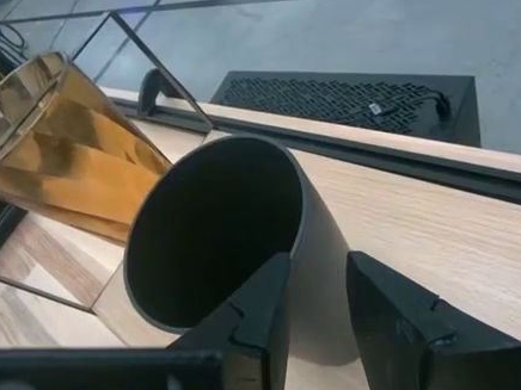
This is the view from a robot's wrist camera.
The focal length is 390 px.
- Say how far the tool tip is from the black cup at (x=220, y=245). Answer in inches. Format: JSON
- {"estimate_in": 3.5}
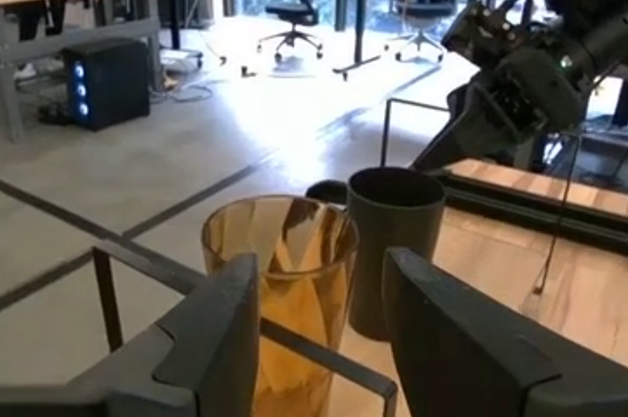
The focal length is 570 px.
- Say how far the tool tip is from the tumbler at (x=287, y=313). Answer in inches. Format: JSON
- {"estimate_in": 7.4}
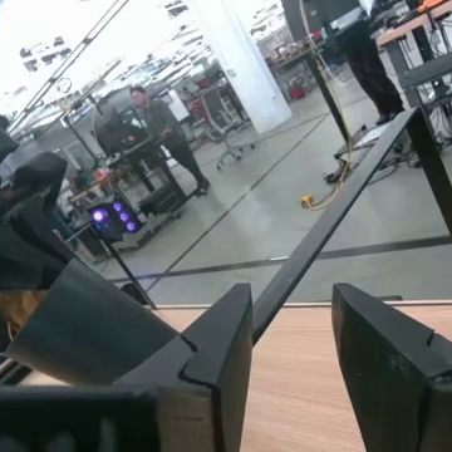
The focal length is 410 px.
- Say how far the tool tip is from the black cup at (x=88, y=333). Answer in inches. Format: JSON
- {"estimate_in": 9.1}
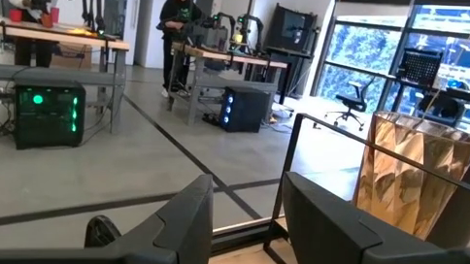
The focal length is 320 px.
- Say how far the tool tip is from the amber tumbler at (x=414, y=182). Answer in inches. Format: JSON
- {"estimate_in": 8.3}
